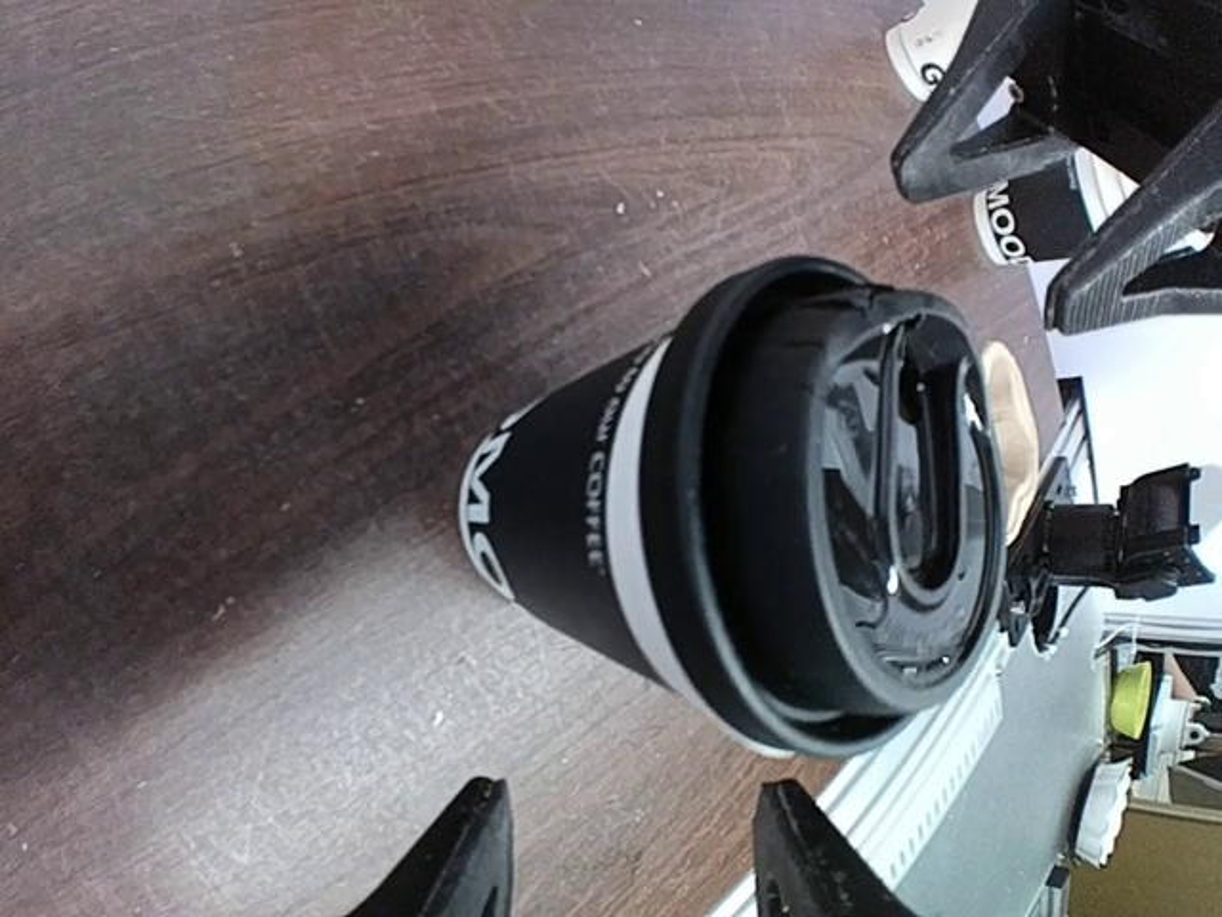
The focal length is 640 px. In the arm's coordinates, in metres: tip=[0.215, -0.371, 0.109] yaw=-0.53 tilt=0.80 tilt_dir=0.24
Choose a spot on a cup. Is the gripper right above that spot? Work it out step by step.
Cup: pixel (757, 507)
Spot straight below the gripper: (430, 687)
Gap right in the image ≈ 0.002 m
Gap up in the image ≈ 0.048 m
Image right, in the arm's axes = (cos(yaw), sin(yaw)) = (cos(-0.53), sin(-0.53)) = (0.863, -0.506)
Image up, in the arm's axes = (-sin(yaw), cos(yaw)) = (0.506, 0.863)
Move = gap right × image right + gap up × image up = 0.002 × (0.863, -0.506) + 0.048 × (0.506, 0.863) = (0.026, 0.040) m
Target = tip + move = (0.215, -0.371) + (0.026, 0.040) = (0.241, -0.331) m
Distance to move = √(0.026² + 0.040²) = 0.048 m
Lined up (within 0.02 m)? 0.048 ≥ 0.02, so no
